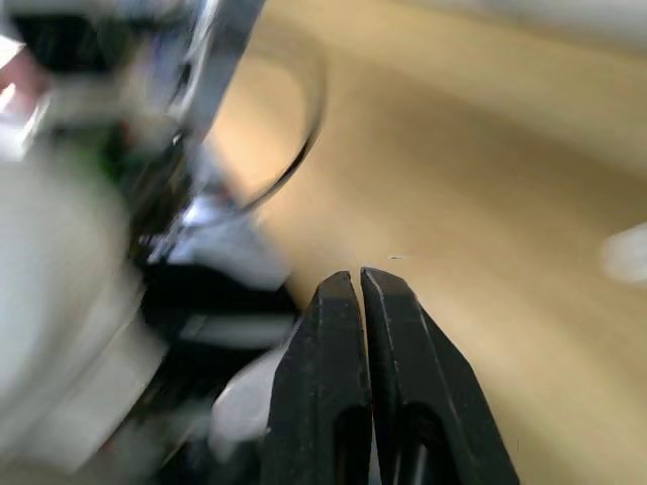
Q: Say the depth of the surface at (x=380, y=296). Use cm. Answer in JSON.
A: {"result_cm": 7.6}
Q: Which one's nearer, the surface at (x=488, y=414) or the surface at (x=448, y=249)? Answer in JSON.
A: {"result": "surface at (x=488, y=414)"}
Q: Quick one: the surface at (x=406, y=220) nearer the lens than the surface at (x=480, y=283)? Answer in JSON.
A: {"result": false}
